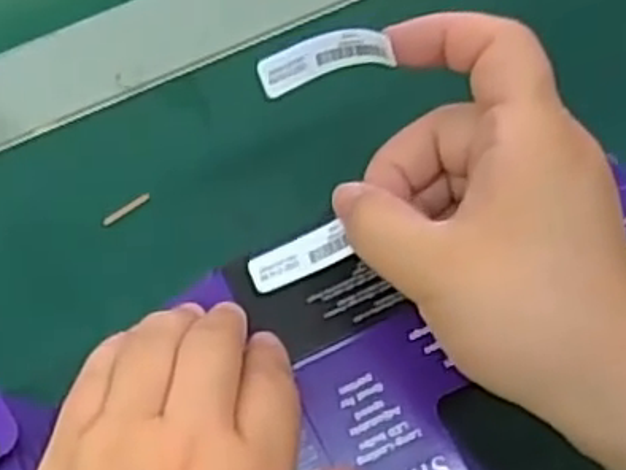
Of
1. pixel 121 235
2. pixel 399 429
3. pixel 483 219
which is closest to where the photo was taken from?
pixel 483 219

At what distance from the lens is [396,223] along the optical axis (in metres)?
0.300

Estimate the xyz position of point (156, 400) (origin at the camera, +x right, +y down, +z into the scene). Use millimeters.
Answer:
(-45, 48, 280)

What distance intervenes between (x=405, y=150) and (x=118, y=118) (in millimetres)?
130

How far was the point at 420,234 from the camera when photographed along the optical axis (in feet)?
0.971

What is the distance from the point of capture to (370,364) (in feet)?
1.121

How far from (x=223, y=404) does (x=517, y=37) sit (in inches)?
5.53

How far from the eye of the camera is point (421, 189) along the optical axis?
0.337m

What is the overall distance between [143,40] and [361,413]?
0.184 meters

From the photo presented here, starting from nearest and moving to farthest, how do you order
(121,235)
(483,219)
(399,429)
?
(483,219), (399,429), (121,235)

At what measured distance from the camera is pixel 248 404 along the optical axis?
29.1cm

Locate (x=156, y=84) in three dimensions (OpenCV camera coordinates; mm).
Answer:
(-64, -62, 404)

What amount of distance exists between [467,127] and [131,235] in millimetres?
139

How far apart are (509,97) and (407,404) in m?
0.108

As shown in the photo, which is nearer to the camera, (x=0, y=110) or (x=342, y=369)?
(x=342, y=369)

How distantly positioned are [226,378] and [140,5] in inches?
7.76

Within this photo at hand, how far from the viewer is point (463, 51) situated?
1.026 feet

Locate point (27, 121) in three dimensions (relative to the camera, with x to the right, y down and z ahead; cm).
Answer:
(-11.6, -4.6, 39.7)

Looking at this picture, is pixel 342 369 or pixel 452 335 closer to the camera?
pixel 452 335

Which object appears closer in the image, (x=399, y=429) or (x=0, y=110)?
(x=399, y=429)

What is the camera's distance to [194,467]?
0.264 meters

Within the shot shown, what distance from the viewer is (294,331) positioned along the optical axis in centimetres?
34.3

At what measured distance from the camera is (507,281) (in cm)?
28.3
